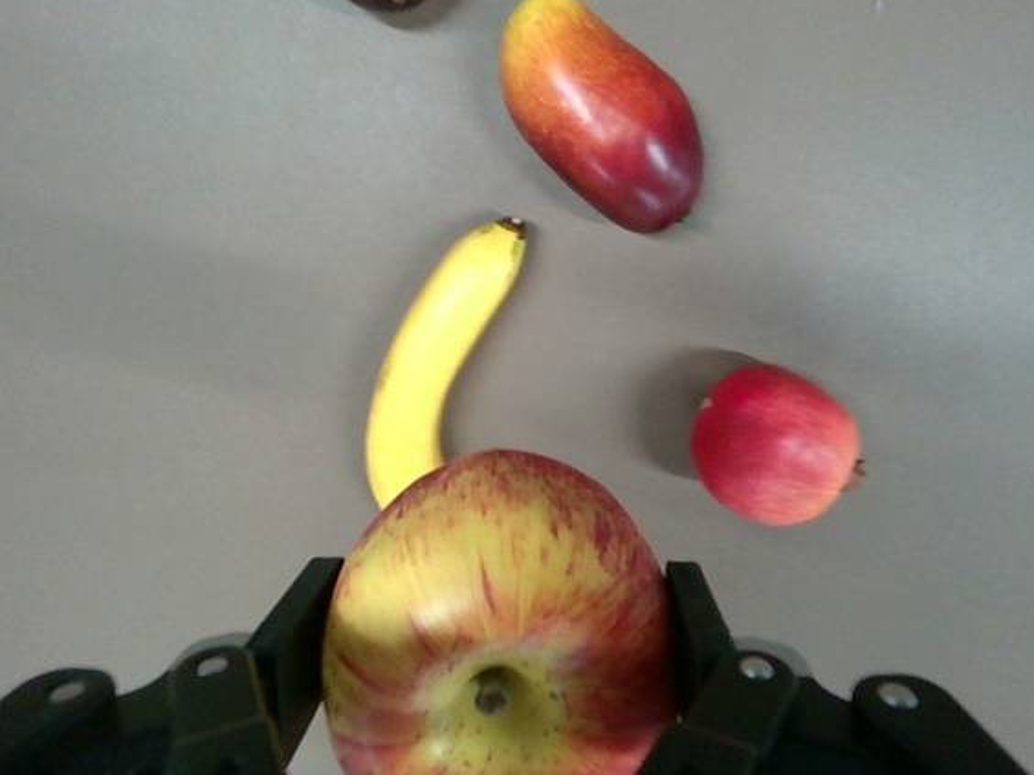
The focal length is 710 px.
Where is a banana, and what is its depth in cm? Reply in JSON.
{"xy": [437, 363], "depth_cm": 35.4}
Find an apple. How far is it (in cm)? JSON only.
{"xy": [497, 620], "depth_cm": 12.1}
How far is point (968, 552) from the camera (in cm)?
41.0
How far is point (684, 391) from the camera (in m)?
0.391
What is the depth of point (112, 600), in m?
0.425
